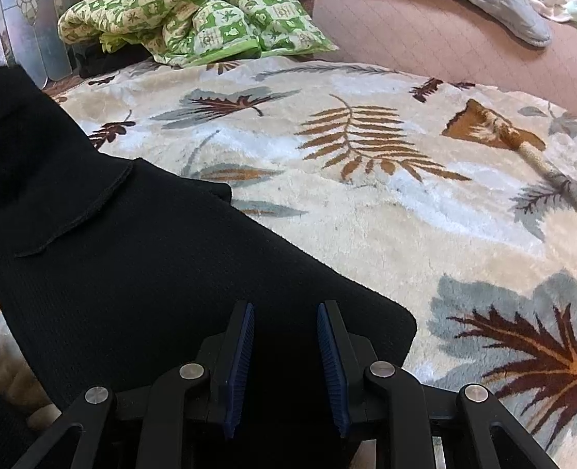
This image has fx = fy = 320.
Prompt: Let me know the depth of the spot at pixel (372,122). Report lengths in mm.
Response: around 300 millimeters

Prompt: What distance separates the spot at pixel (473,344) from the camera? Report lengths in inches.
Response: around 4.9 inches

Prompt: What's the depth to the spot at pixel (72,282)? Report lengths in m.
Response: around 0.125 meters

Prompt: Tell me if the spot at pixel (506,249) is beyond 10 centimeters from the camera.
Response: yes

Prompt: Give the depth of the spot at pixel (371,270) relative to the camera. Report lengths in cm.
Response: around 16.4 centimeters

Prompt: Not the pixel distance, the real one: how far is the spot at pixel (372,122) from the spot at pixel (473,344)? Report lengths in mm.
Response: around 241 millimeters

